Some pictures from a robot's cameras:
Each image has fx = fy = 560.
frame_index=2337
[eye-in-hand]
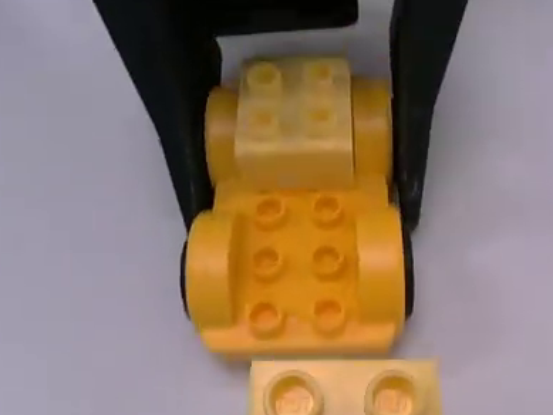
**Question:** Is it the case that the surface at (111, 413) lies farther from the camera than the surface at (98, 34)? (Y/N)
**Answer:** N

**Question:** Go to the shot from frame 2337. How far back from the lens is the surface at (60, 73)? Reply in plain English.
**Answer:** About 0.239m from the camera.

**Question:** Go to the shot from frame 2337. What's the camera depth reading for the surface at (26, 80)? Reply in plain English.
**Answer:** 0.238m.

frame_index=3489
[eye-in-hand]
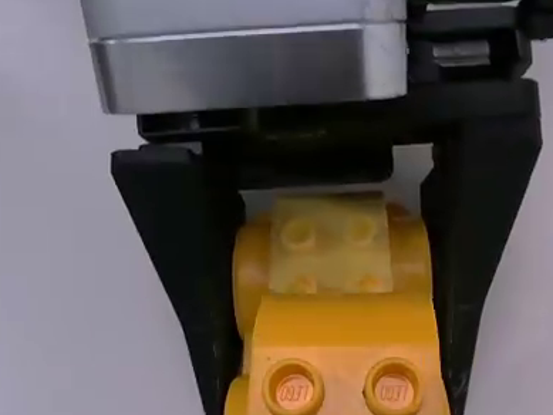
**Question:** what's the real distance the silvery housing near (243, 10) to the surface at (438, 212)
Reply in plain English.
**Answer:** My estimate is 0.083m.

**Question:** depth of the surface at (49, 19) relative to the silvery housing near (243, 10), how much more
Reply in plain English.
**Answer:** Roughly 0.204m farther from the camera.

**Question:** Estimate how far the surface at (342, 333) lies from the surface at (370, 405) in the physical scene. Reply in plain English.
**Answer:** 0.014m

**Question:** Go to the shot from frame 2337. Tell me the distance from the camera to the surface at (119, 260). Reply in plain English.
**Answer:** It's 0.183m away.

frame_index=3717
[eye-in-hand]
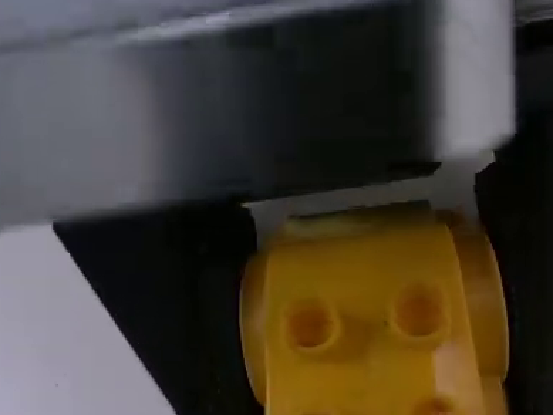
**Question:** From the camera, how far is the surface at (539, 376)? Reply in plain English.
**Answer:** I'd say 0.092m.

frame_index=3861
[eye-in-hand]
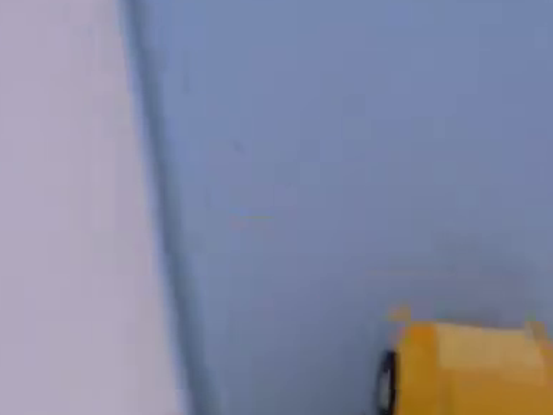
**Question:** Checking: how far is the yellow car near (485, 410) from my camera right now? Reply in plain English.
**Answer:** 0.131m, roughly.

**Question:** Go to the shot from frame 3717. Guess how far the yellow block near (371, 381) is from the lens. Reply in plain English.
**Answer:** Looks like 0.084m.

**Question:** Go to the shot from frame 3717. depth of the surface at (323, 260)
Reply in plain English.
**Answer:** Around 0.091m.

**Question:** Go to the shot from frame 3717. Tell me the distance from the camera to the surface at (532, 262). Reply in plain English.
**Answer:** 0.089m from the camera.

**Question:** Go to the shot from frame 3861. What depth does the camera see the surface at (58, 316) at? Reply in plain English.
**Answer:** About 0.209m.

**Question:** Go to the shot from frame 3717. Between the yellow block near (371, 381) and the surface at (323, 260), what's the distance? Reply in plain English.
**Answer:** 0.021m or so.

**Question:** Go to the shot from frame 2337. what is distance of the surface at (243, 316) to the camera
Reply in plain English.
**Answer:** I'd estimate 0.143m.

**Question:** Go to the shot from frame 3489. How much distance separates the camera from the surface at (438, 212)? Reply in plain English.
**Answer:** 0.138m or so.

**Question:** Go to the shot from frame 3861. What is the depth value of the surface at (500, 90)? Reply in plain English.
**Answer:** It's 0.216m away.

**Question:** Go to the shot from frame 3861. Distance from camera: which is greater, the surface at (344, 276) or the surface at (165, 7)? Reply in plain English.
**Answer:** The surface at (165, 7) is farther.

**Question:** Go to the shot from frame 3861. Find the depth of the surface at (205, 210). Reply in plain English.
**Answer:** That's 0.212m.

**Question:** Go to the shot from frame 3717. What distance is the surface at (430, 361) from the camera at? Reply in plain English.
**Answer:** Close to 0.083m.

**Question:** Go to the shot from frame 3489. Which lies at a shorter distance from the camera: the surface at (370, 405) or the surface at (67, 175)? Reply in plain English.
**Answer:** The surface at (370, 405) is nearer.

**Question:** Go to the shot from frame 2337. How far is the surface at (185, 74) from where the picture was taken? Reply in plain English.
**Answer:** It's roughly 0.160m from the lens.

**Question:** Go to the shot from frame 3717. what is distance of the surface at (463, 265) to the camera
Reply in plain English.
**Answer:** Roughly 0.091m.

